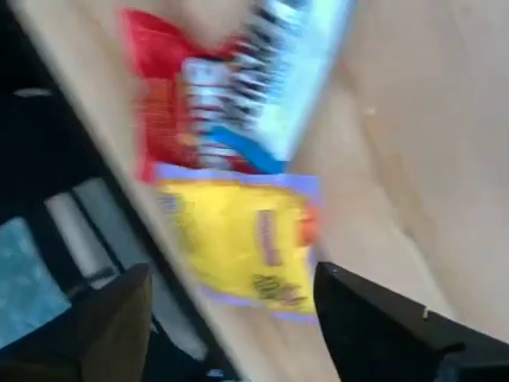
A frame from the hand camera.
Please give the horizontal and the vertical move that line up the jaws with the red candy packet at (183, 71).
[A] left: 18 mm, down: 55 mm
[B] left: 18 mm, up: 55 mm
B
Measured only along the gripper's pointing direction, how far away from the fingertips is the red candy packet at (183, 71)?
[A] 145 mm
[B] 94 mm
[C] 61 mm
C
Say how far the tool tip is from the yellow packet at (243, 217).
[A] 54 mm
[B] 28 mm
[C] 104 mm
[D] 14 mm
A
